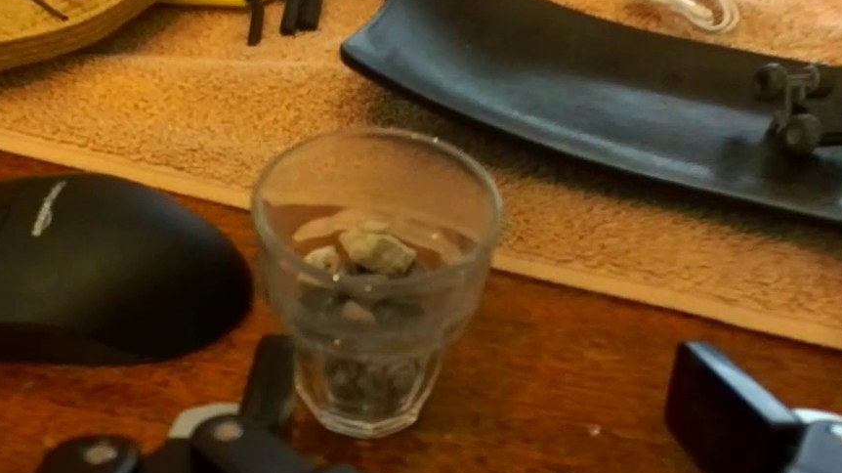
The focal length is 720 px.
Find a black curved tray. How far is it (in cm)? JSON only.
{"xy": [593, 108], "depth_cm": 26.6}
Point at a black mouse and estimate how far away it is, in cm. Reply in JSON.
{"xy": [46, 275], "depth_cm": 17.8}
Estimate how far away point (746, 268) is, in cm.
22.1
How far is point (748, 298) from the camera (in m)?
0.213
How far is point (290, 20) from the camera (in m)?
0.315
